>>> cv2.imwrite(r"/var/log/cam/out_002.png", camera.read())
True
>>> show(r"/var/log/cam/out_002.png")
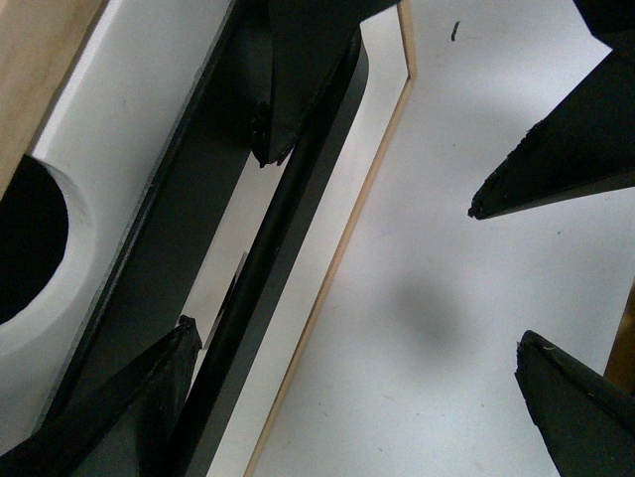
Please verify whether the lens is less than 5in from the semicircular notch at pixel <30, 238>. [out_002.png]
yes
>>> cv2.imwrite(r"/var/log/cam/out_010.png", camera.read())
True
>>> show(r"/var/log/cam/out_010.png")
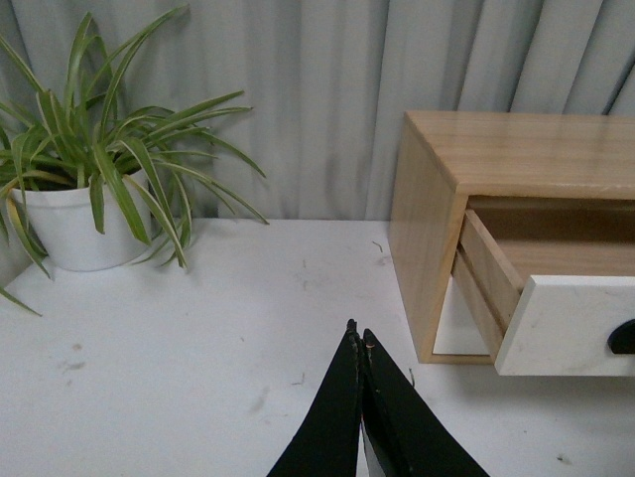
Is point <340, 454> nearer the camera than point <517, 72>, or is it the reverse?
point <340, 454>
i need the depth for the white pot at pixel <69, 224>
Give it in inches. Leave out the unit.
19.7
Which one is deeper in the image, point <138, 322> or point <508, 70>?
point <508, 70>
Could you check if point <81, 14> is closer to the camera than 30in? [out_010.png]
yes
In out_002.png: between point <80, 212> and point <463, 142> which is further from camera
point <463, 142>
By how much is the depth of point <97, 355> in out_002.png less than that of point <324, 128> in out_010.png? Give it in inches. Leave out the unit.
20.2
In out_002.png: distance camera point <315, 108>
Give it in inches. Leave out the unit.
3.8
